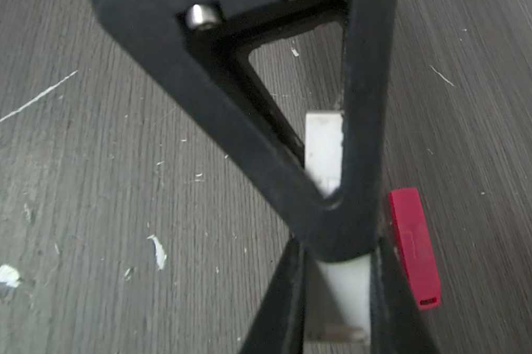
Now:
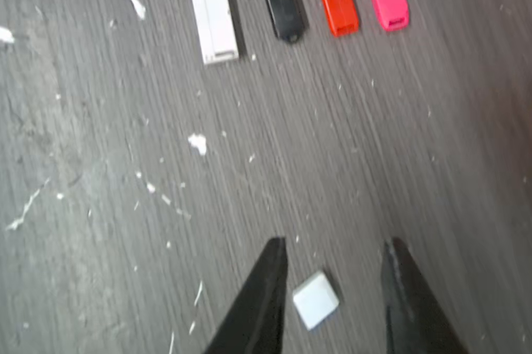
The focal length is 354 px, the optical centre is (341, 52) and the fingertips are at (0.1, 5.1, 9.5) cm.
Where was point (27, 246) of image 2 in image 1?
out of view
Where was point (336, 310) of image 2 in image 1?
out of view
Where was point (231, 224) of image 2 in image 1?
out of view
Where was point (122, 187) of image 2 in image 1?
out of view
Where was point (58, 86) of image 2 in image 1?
[45, 353]
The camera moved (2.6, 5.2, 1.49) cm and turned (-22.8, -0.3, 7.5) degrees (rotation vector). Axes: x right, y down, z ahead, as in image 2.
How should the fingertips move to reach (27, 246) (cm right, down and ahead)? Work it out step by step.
Same point in image 1: out of view, so can't triangulate
Estimated depth ~ 15.8 cm
Right of the camera ~ -14.1 cm
Down from the camera ~ 8.1 cm
Offset = (right, down, depth) - fingertips = (-14.1, 8.1, 15.8) - (0.1, 5.1, 9.5) = (-14.2, 3.0, 6.3) cm
Between the fingers? no
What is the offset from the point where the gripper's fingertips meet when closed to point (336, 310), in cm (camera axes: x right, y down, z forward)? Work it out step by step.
Same point in image 1: out of view, so can't triangulate
Estimated depth ~ 17.8 cm
Right of the camera ~ -0.2 cm
Down from the camera ~ 12.1 cm
Offset = (right, down, depth) - fingertips = (-0.2, 12.1, 17.8) - (0.1, 5.1, 9.5) = (-0.3, 7.0, 8.3) cm
Between the fingers? no
